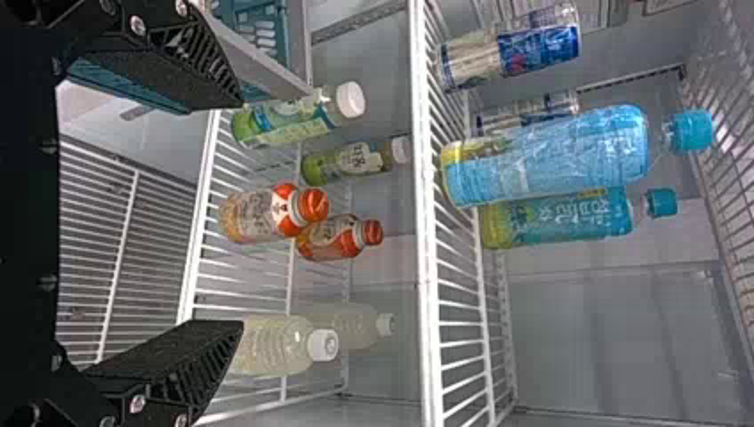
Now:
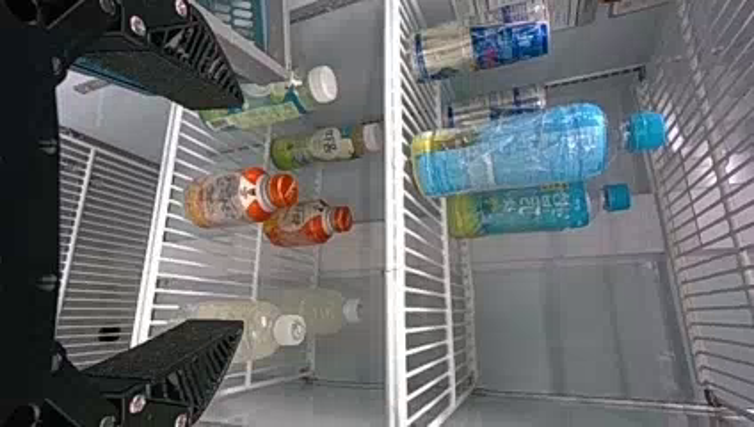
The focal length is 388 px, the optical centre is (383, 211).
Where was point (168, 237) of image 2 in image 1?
[205, 254]
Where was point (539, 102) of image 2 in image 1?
[572, 107]
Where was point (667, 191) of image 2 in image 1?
[719, 194]
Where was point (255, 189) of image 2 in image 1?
[286, 205]
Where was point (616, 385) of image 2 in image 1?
[672, 405]
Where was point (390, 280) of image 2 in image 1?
[423, 292]
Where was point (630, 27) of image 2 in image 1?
[667, 25]
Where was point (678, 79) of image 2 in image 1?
[724, 75]
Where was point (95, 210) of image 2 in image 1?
[138, 230]
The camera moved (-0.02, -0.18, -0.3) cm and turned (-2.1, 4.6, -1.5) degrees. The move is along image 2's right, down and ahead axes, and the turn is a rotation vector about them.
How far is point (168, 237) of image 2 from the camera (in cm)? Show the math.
Same point in image 1: (205, 254)
Lens distortion: small
Without the rotation = (205, 254) rotated by (2.1, -4.6, 1.5) degrees = (165, 236)
Shift in x = 165 - 168 = -3 px, too small to triangulate
Depth by eye ≈ 49.5 cm
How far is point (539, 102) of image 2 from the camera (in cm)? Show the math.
Same point in image 1: (572, 107)
Lens distortion: small
Without the rotation = (572, 107) rotated by (2.1, -4.6, 1.5) degrees = (539, 100)
Shift in y = 100 - 102 = -2 px, too small to triangulate
Depth by eye ≈ 48.5 cm
